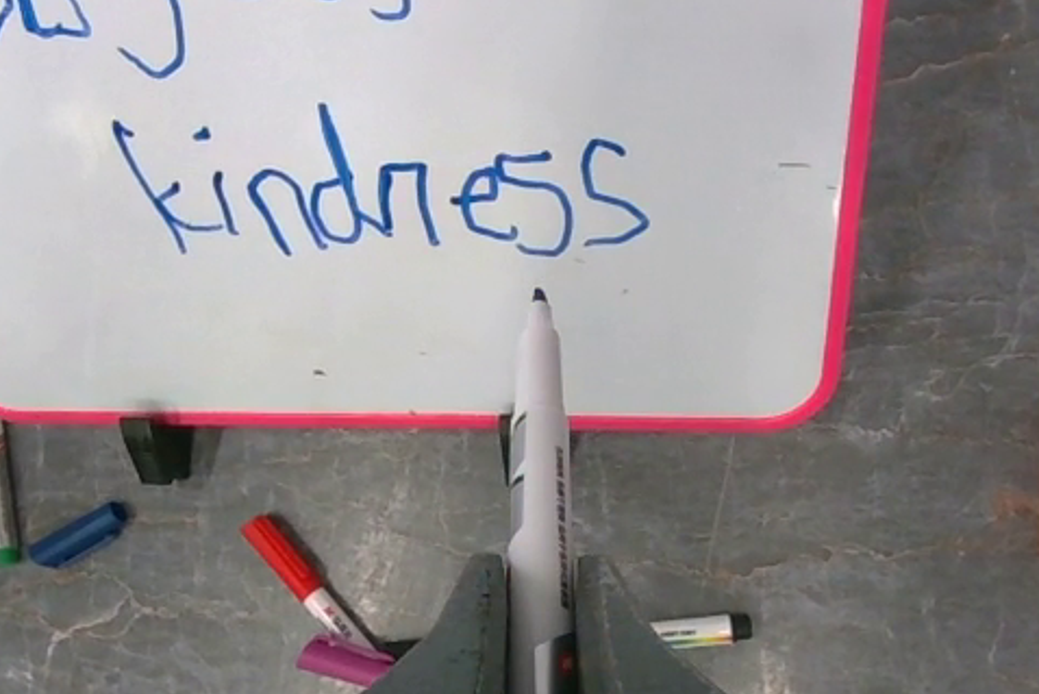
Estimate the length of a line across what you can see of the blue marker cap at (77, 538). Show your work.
Actual size ~ 4.4 cm
Edges: (35, 563), (126, 511)
Apparent size = sqrt((126 - 35)**2 + (563 - 511)**2) = 105 px
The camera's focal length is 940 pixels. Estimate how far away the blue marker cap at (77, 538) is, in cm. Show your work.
Distance from the camera = focal length * actual size / apparent size = 940 * 4.4 / 105 = 39.4 cm
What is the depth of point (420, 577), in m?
0.379
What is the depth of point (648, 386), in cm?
33.3
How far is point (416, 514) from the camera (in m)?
0.381
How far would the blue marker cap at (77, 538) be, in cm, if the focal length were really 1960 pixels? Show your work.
Distance from the camera = focal length * actual size / apparent size = 1960 * 4.4 / 105 = 82.1 cm
